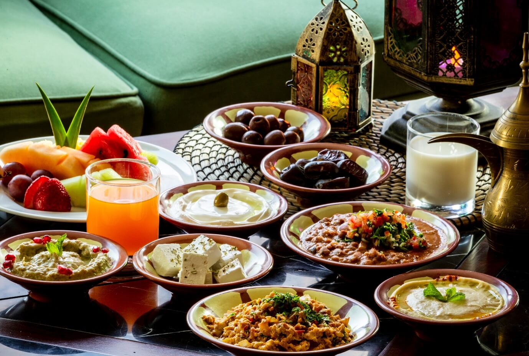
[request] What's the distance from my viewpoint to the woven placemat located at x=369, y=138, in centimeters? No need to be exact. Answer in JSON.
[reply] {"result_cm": 141}
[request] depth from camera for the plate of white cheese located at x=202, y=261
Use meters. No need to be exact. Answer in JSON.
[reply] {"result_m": 0.98}
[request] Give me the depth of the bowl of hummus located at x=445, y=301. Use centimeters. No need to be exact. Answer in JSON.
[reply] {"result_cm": 94}
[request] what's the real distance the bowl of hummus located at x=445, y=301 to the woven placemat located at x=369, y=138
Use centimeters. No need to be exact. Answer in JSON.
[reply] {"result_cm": 50}
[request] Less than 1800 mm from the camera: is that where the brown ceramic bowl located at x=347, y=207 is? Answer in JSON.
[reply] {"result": true}
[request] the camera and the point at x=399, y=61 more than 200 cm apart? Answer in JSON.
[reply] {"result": false}
